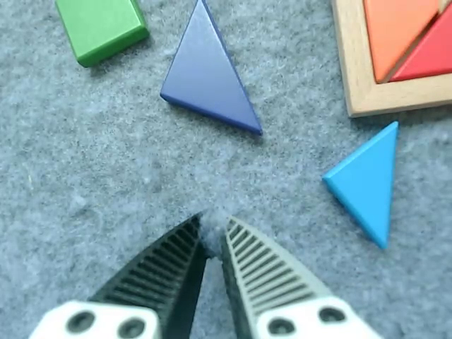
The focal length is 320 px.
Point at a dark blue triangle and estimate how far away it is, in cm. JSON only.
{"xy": [209, 74], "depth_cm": 13.1}
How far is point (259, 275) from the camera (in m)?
0.09
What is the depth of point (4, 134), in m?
0.15
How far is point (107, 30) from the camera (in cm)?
14.1
